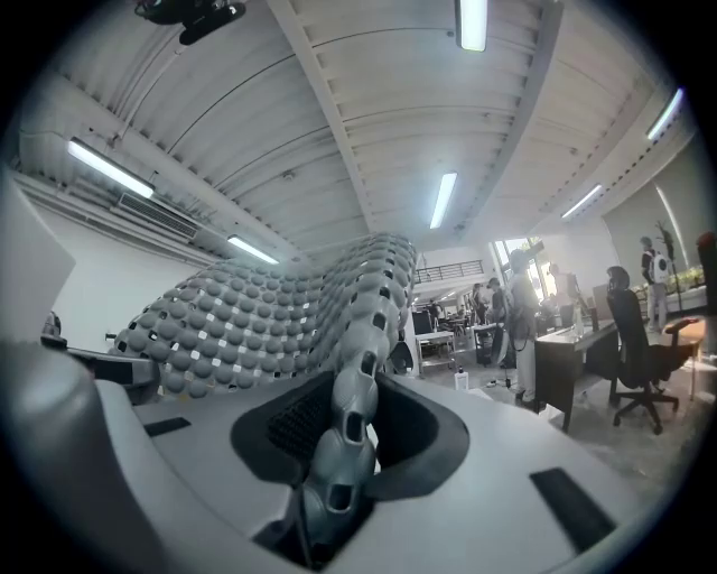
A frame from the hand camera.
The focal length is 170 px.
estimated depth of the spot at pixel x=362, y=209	2.15 meters.
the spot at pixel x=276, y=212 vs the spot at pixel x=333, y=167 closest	The spot at pixel x=333, y=167.
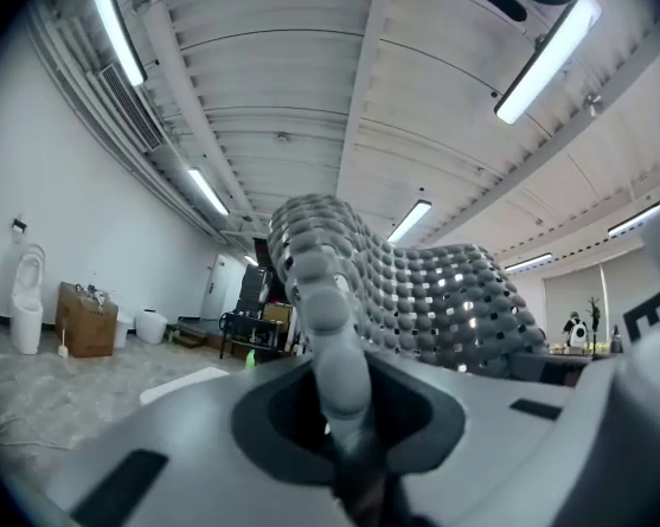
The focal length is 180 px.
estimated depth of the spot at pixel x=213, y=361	2.38 meters.
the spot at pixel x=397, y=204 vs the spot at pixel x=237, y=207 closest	The spot at pixel x=397, y=204.
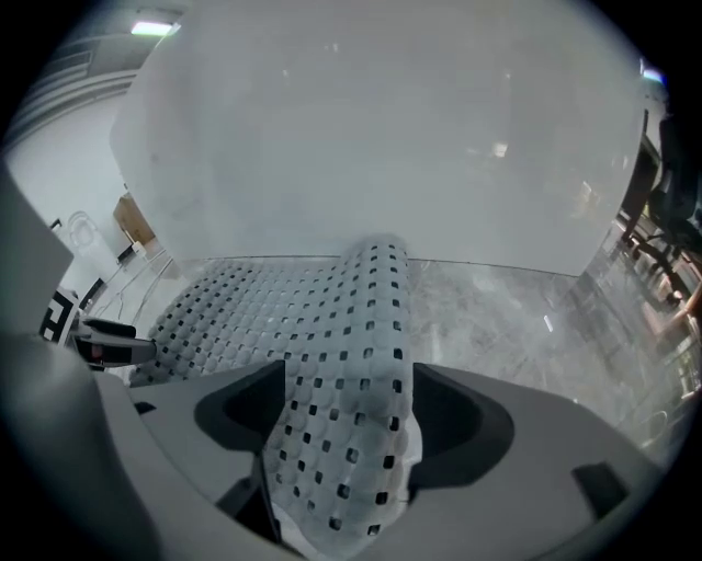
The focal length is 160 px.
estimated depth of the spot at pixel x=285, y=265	0.33 meters.
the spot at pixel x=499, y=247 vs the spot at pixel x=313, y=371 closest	The spot at pixel x=313, y=371.
